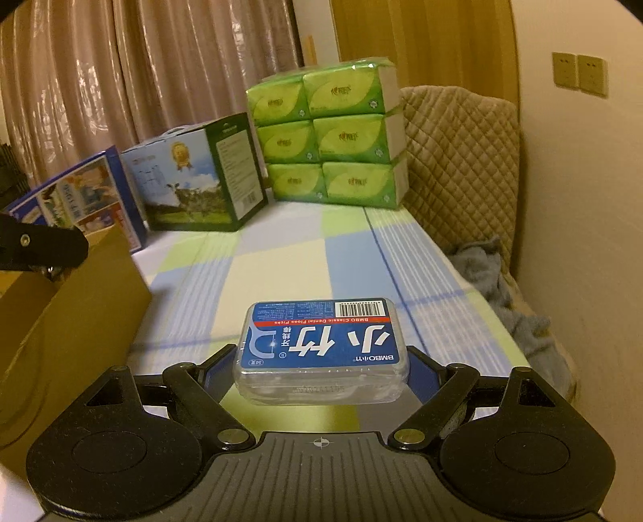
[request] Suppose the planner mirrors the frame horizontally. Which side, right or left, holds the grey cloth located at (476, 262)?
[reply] left
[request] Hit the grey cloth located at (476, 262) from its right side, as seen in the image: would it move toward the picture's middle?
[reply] yes
